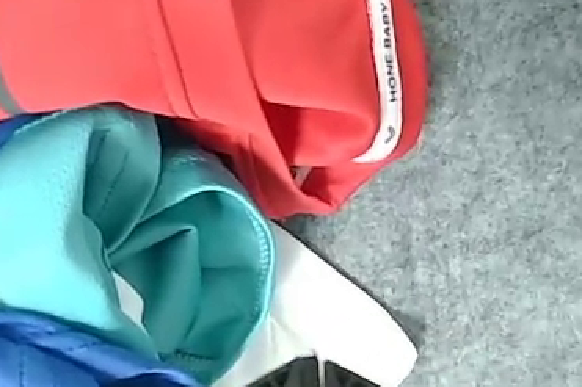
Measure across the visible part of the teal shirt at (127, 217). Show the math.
Real size ≈ 5.2 cm
Edges: (89, 330), (157, 133)
Size in pixels = √((157 − 89)² + (330 − 133)²) = 208 px
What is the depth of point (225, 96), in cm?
16.5
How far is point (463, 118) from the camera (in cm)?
23.9
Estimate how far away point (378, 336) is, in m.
0.252
